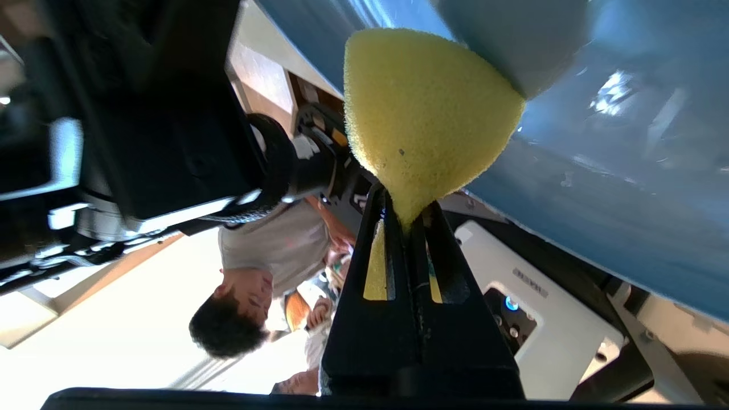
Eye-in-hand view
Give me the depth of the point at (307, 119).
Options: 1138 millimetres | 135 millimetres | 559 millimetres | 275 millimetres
559 millimetres
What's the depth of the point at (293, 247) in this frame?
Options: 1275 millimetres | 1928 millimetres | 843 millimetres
1275 millimetres
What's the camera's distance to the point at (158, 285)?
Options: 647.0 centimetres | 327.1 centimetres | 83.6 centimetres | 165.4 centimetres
327.1 centimetres
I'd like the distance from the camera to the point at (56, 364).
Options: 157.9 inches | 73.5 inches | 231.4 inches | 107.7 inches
107.7 inches
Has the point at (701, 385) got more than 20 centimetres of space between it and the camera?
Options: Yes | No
Yes
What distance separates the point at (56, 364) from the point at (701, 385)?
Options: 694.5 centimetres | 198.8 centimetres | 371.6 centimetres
371.6 centimetres
